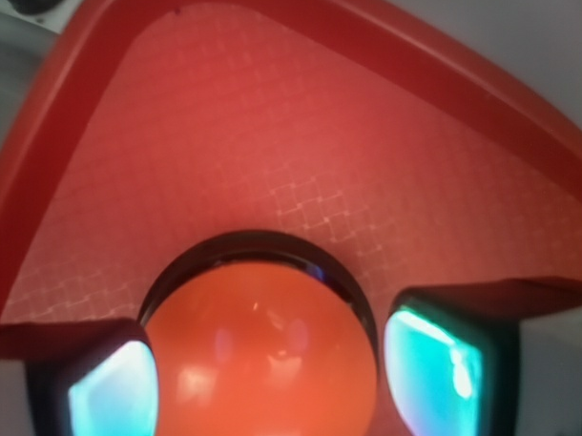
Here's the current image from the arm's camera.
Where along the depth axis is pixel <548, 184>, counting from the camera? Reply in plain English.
From the lens, pixel <548, 184> is about 12.9 cm away.
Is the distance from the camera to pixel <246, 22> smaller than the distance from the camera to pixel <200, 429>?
No.
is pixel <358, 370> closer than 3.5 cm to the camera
No.
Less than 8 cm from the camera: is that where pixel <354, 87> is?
No.
